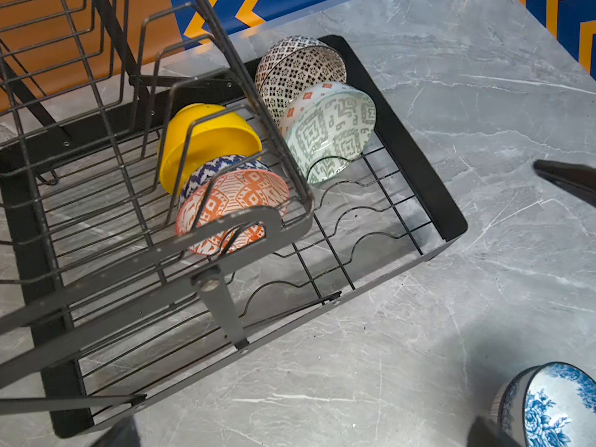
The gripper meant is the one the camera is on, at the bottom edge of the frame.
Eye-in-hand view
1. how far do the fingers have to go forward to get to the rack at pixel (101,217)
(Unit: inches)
12.2 in
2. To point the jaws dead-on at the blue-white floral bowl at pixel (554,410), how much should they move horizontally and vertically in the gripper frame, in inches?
right by 9.7 in and down by 7.8 in
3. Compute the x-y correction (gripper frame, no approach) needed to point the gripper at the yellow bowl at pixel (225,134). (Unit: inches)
left by 3.0 in and up by 1.1 in
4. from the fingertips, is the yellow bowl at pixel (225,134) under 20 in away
yes
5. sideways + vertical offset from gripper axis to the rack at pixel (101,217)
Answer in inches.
left by 9.3 in and down by 2.5 in
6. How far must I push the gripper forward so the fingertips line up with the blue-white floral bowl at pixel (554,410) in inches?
6.4 in
